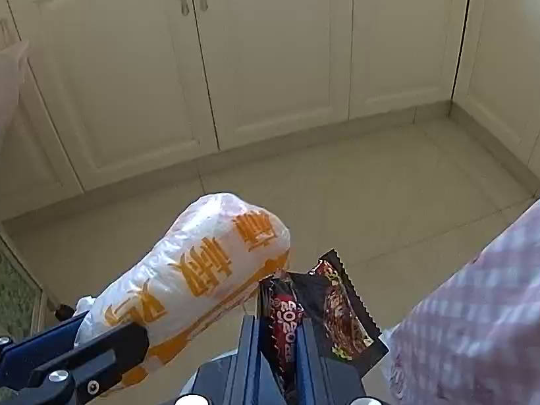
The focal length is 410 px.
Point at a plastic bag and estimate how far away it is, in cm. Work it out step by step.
Pixel: (207, 264)
Opposite edges: (150, 251), (212, 322)
Span in the image = sqrt((212 - 150)**2 + (322 - 251)**2) = 94 px
Physical span ~ 4.0 cm
Distance = focal length * physical span / span in the image = 410 * 4.0 / 94 = 17.4 cm
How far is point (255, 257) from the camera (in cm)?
18.1
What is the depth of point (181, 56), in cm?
94.4
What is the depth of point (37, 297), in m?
0.814
